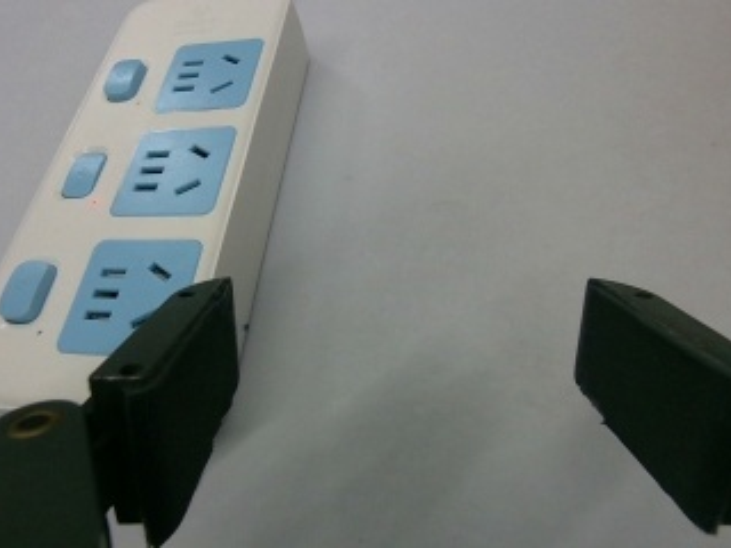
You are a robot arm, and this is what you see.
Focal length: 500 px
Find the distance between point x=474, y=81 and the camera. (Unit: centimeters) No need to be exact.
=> about 19 centimeters
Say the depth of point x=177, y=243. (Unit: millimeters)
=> about 138 millimeters
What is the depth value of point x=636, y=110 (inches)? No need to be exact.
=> about 7 inches
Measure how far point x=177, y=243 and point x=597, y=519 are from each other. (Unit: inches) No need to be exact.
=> about 5 inches
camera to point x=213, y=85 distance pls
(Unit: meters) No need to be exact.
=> about 0.17 meters
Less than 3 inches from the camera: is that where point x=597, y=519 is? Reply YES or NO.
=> NO
